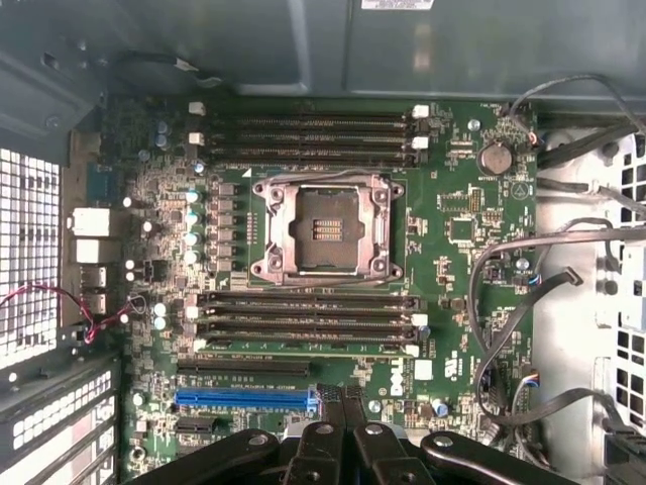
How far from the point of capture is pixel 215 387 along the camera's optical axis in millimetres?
277

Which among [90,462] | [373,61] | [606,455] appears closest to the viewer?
[373,61]

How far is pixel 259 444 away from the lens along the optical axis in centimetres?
9.9

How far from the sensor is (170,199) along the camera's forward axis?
0.912 ft

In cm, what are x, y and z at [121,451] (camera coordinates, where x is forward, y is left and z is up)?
(28.0, 14.3, -14.5)

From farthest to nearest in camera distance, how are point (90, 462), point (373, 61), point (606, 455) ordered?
point (606, 455), point (90, 462), point (373, 61)

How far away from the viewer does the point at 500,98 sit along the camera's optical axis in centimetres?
26.8

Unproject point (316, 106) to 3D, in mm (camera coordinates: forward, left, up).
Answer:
(275, 4, 97)

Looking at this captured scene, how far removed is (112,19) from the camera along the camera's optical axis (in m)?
0.190

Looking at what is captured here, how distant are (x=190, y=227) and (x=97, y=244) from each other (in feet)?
0.192

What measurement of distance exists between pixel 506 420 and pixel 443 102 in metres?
0.220

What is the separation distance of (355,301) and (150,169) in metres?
0.171

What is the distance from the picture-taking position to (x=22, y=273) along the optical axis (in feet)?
0.698

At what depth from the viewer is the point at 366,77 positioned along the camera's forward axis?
9.66 inches

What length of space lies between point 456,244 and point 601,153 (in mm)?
133

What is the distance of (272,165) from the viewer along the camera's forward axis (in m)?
0.276

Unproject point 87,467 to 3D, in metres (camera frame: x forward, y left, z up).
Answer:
(0.242, 0.145, -0.135)

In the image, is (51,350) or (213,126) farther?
(213,126)

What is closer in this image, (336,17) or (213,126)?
(336,17)

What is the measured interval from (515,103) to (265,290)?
21.1cm

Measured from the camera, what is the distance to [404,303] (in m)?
0.269

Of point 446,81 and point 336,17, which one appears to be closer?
point 336,17

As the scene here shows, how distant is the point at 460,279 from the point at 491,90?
0.417 feet
